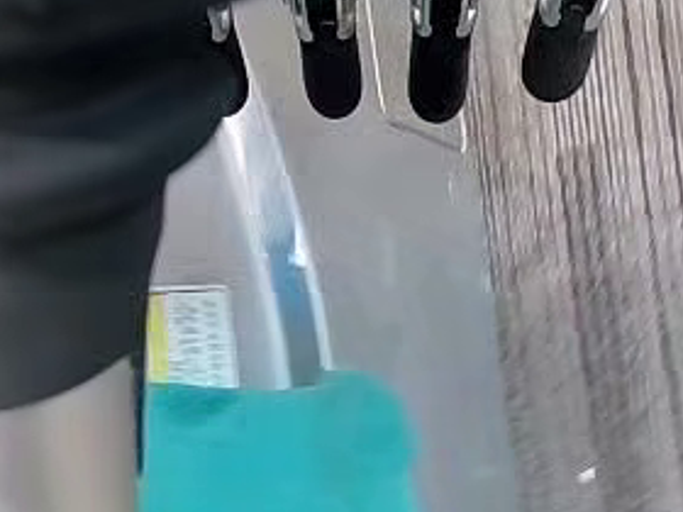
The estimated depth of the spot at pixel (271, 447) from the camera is 6.4 inches.
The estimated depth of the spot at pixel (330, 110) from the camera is 6.8 inches.
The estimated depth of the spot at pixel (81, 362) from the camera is 2.4 inches.
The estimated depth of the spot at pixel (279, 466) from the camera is 6.4 inches.
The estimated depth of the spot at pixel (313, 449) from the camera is 6.6 inches.
